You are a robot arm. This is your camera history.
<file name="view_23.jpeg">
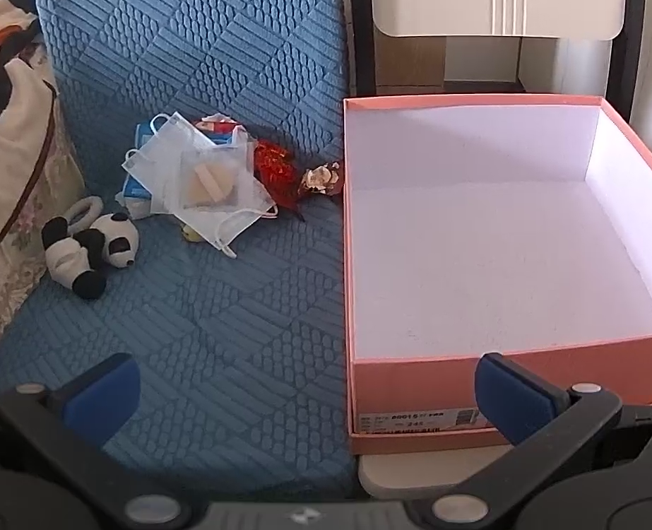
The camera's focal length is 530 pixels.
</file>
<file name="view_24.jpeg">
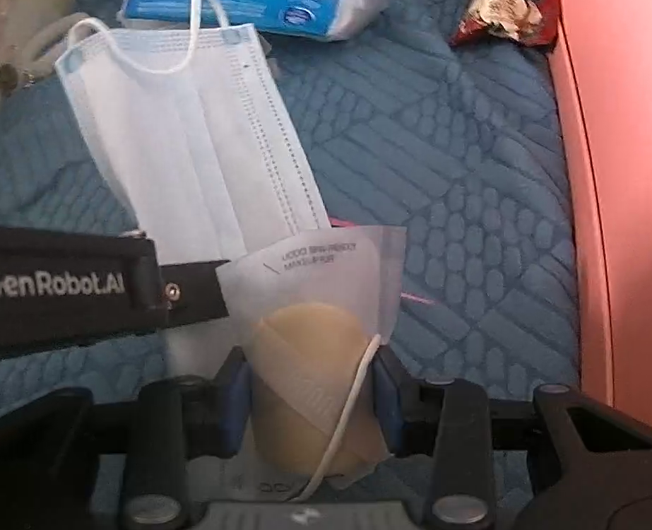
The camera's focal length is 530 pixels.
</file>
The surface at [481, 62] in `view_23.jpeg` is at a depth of 132.0 centimetres.
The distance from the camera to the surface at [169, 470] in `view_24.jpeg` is 6.6 centimetres.
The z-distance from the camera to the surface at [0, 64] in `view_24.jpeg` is 30.7 centimetres.
